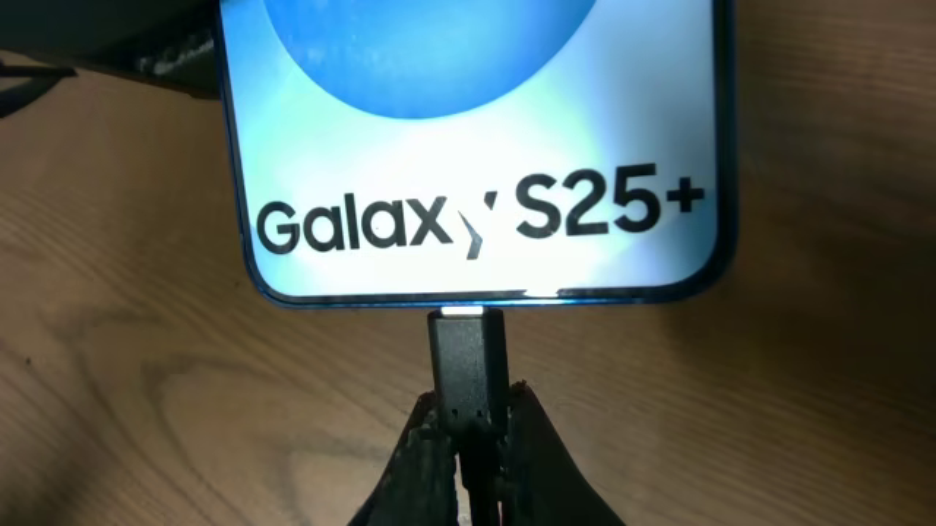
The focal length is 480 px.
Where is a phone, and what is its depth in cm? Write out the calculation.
Position in the image: (483, 140)
Endpoints: (231, 153), (734, 153)
Apparent size = 734 - 231 = 503 px
Physical size: about 7.4 cm
Depth = focal length * physical size / apparent size = 480 * 7.4 / 503 = 7.1 cm
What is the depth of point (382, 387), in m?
0.266
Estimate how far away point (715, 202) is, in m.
0.061
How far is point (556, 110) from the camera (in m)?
0.063
